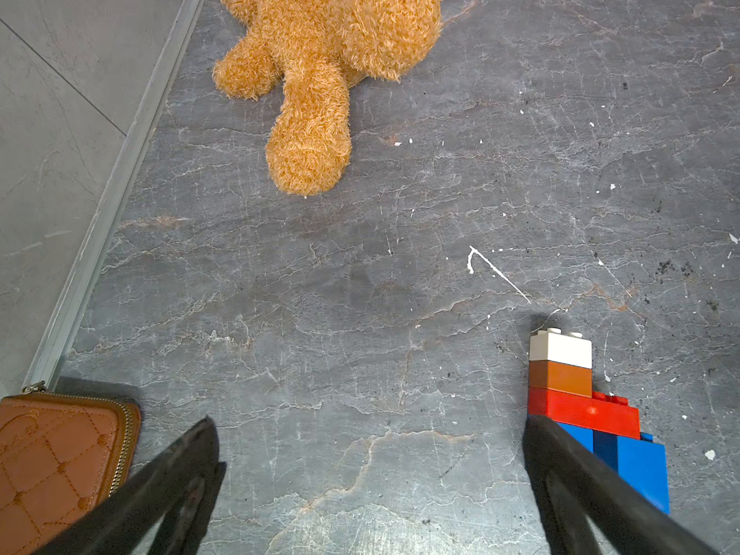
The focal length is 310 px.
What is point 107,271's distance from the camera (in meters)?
0.298

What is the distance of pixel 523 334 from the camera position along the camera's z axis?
266 millimetres

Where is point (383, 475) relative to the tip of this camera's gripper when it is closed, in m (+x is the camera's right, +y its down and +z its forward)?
(0.009, 0.095, 0.148)

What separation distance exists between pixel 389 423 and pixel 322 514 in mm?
78

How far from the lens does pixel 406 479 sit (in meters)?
0.243

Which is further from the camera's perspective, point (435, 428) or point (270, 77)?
point (270, 77)

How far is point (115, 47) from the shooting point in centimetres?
36.1

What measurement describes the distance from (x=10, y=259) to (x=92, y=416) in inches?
7.19

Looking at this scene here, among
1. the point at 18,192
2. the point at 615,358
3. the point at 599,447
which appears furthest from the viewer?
the point at 18,192

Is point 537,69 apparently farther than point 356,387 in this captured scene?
Yes

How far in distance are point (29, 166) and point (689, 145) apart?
64.9cm

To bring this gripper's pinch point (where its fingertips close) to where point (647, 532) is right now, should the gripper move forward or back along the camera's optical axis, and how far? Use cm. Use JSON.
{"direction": "back", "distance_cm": 4.0}

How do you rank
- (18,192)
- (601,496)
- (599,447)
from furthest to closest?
(18,192)
(599,447)
(601,496)

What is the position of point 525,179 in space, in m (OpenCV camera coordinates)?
(0.154, -0.091, 0.302)

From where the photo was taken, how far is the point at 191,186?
31.7cm

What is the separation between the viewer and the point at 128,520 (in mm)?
64

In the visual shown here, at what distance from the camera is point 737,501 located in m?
0.230

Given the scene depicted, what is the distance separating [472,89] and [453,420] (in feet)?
1.029

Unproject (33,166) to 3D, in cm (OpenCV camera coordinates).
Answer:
(-32.6, -10.1, 30.1)

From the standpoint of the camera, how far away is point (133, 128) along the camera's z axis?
39.7 centimetres

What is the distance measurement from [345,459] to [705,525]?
26.5cm

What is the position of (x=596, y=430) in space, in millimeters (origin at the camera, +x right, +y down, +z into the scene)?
(163, 103, 225)

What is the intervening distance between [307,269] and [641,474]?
284 millimetres

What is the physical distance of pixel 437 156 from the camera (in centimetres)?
31.3

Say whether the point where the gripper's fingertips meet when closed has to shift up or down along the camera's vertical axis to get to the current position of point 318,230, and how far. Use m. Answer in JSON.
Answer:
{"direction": "up", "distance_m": 0.090}

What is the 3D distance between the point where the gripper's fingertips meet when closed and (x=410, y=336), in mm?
176

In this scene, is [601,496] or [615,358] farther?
[615,358]
